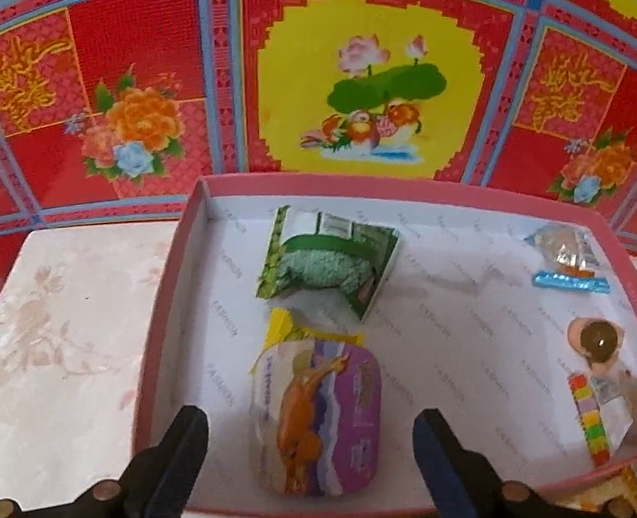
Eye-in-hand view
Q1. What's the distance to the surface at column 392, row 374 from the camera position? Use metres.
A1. approx. 0.171 m

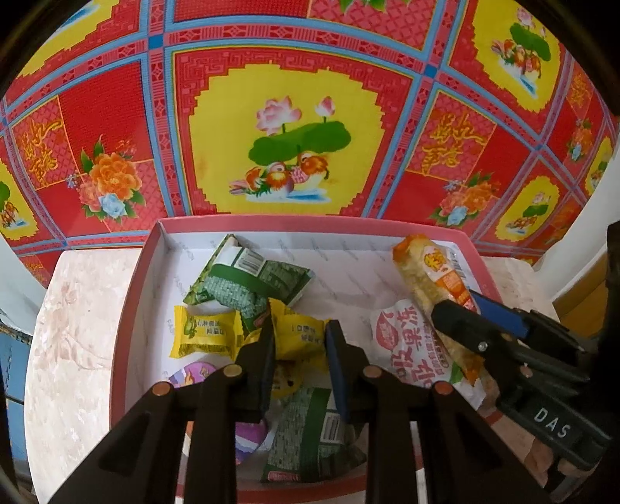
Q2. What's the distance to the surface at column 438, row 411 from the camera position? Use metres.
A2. approx. 0.054 m

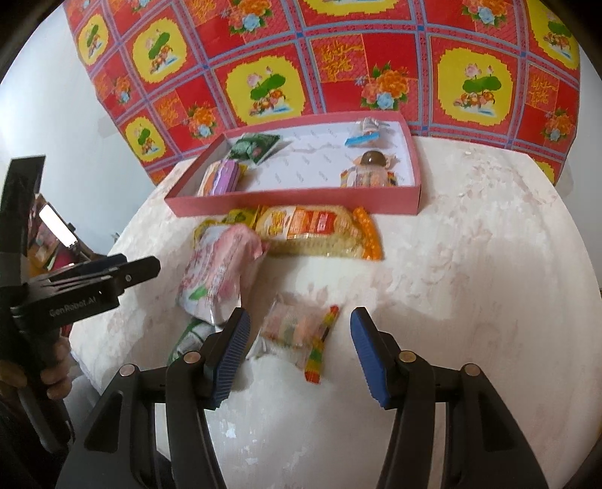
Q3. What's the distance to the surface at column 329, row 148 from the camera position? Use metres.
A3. approx. 0.276 m

